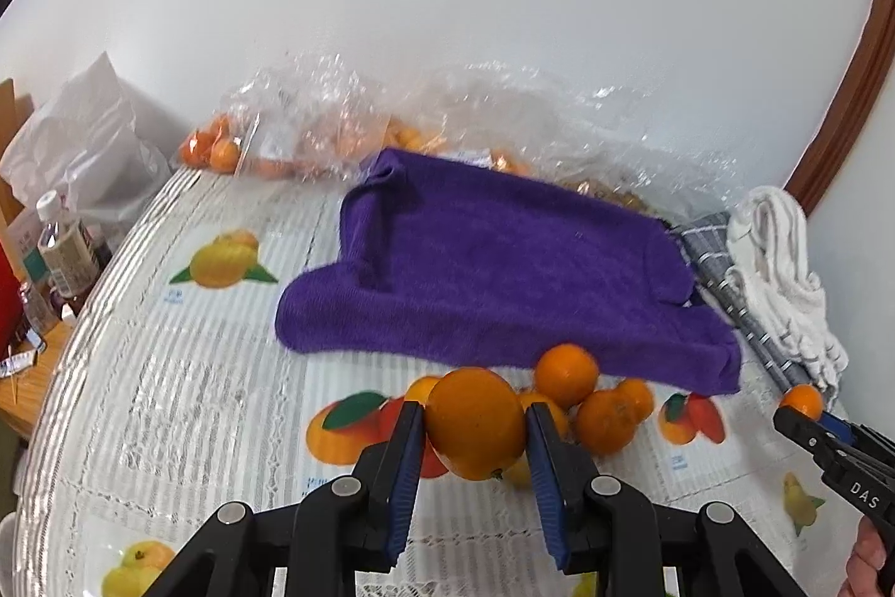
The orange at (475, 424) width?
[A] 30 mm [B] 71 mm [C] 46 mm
A
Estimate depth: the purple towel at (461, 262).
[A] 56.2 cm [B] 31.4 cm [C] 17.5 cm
B
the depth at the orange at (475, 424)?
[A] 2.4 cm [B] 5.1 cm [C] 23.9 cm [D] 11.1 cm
D
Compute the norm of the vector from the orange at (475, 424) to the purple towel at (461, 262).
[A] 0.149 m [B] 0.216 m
B
